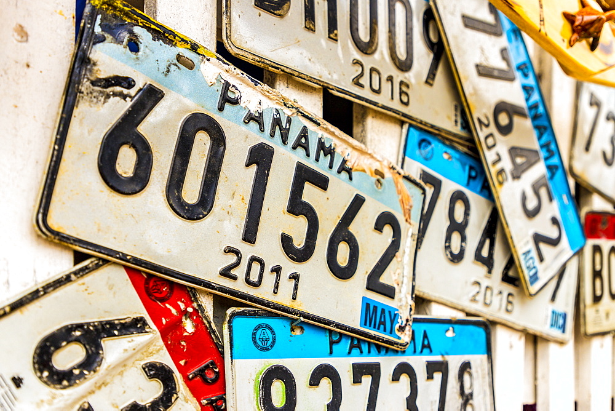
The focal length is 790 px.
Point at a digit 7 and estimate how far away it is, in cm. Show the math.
Position in the image: (430, 204)
Opposite edges: (419, 248), (433, 175)
Apparent size = √((433 − 419)² + (248 − 175)²) = 74 px
Physical size ≈ 7.0 cm
Distance from the camera = focal length × physical size / apparent size = 790 × 7.0 / 74 = 74.7 cm
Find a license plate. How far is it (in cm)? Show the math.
Position in the image: (477, 247)
Opposite edges: (407, 136), (558, 341)
Apparent size = √((558 − 407)² + (341 − 136)²) = 255 px
Physical size ≈ 25.1 cm
Distance from the camera = focal length × physical size / apparent size = 790 × 25.1 / 255 = 77.8 cm
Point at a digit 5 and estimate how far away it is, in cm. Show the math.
Position in the image: (304, 211)
Opposite edges: (297, 261), (307, 167)
Apparent size = √((307 − 297)² + (261 − 167)²) = 95 px
Physical size ≈ 7.6 cm
Distance from the camera = focal length × physical size / apparent size = 790 × 7.6 / 95 = 63.2 cm
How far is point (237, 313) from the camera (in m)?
0.61
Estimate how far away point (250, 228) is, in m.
0.61
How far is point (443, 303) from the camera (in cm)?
75.5
